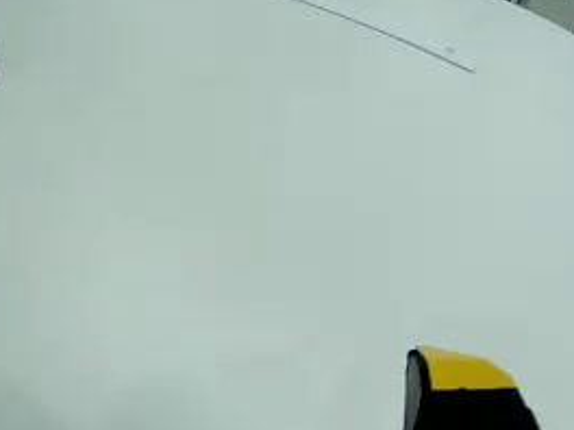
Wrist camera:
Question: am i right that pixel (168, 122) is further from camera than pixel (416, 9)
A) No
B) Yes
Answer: A

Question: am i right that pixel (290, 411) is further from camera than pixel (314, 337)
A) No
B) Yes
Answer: A

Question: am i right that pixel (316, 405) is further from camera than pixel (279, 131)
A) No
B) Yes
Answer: A

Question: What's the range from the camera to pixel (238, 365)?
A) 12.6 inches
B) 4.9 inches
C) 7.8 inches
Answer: C

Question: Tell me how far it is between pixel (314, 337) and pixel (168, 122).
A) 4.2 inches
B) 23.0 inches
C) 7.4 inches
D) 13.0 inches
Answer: C

